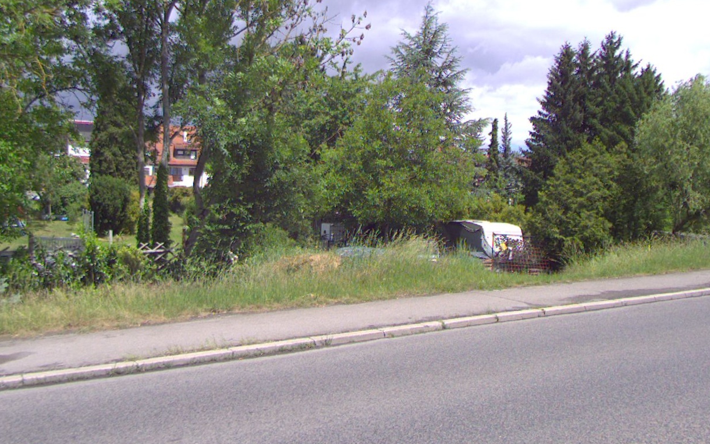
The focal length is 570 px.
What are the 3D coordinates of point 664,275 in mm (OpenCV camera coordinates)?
(6693, 1098, 13140)

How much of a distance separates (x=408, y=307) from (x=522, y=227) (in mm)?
18005

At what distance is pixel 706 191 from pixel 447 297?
57.8ft

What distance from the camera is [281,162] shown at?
1245cm

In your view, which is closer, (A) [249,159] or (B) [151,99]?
(A) [249,159]

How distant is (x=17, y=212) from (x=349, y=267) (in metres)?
13.8

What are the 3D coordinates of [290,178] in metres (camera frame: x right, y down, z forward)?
(-1.34, -0.86, 11.68)

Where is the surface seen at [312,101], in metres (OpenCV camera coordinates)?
(-2.48, -6.58, 32.30)

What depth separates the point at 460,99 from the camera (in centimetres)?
2945

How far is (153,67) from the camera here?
1714cm

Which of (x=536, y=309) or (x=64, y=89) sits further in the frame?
(x=64, y=89)

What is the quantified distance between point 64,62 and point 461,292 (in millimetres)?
16525

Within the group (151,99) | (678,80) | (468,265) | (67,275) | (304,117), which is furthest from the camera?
(304,117)

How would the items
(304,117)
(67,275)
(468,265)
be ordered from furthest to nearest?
(304,117) → (468,265) → (67,275)

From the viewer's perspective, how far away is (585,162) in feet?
81.8

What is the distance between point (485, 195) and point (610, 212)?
414 inches

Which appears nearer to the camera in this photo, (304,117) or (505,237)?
(505,237)

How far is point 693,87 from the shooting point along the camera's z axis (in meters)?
21.8

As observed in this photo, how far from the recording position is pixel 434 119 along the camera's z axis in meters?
25.8

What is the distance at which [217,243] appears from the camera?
39.5ft

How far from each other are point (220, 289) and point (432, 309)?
3312 mm

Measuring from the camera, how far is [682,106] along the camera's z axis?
73.2 feet

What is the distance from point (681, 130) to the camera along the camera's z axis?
22397mm
